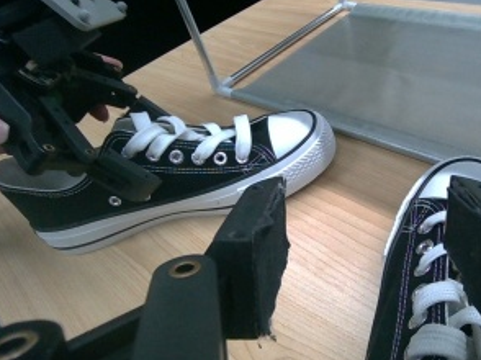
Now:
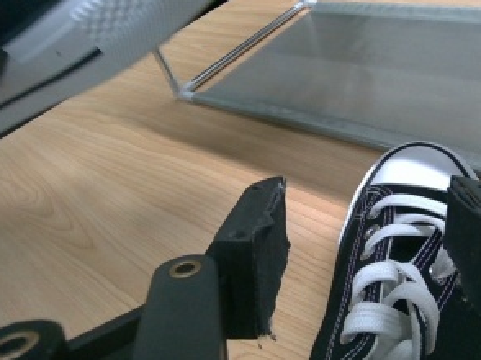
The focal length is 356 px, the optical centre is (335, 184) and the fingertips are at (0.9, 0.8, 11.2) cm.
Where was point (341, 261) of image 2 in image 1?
[389, 273]
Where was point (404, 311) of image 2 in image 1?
[469, 334]
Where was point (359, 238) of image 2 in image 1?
[410, 252]
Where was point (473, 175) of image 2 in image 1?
out of view
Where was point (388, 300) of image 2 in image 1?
[455, 322]
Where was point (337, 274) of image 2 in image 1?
[387, 287]
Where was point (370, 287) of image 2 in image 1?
[434, 307]
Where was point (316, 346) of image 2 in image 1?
out of view
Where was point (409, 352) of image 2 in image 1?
out of view
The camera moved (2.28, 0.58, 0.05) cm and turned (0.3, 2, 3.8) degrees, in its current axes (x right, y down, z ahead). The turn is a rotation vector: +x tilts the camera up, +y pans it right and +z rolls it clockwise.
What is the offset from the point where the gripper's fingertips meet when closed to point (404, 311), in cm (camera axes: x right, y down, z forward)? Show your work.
In image 1: (469, 334)
Lens distortion: small
Without the rotation = (469, 334) rotated by (-0.3, -2, -3.8) degrees = (465, 326)
Shift in x = 465 - 404 = 61 px
Pixels from centre = 465 - 335 = 130 px
Depth = (focal length * move right - pixels from centre * move ahead) / shift = (356 * 2.28 - 130 * 0.05) / 61 = (811.68 - 6.5) / 61 = 805.18 / 61 = 13.2 cm
Right of the camera = (x - centre x) * depth / focal length = (404 - 335) * 13.2 / 356 = 2.6 cm
Down from the camera = (y - centre y) * depth / focal length = (311 - 184) * 13.2 / 356 = 4.7 cm
Offset = (right, down, depth) - fingertips = (2.6, 4.7, 13.2) - (0.9, 0.8, 11.2) = (1.7, 3.9, 2.0) cm
Would closing now pinch that exact spot? no
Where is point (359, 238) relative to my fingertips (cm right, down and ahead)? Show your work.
In image 1: (410, 252)
Lens distortion: small
Without the rotation = (410, 252) rotated by (-0.3, -2, -3.8) degrees = (402, 249)
Shift in x = 402 - 359 = 43 px
Pixels from centre = 402 - 335 = 67 px
Depth = (focal length * move right - pixels from centre * move ahead) / shift = (356 * 2.28 - 67 * 0.05) / 43 = (811.68 - 3.35) / 43 = 808.33 / 43 = 18.8 cm
Right of the camera = (x - centre x) * depth / focal length = (359 - 335) * 18.8 / 356 = 1.3 cm
Down from the camera = (y - centre y) * depth / focal length = (238 - 184) * 18.8 / 356 = 2.9 cm
Offset = (right, down, depth) - fingertips = (1.3, 2.9, 18.8) - (0.9, 0.8, 11.2) = (0.4, 2.1, 7.6) cm
Would closing now pinch that exact spot? no
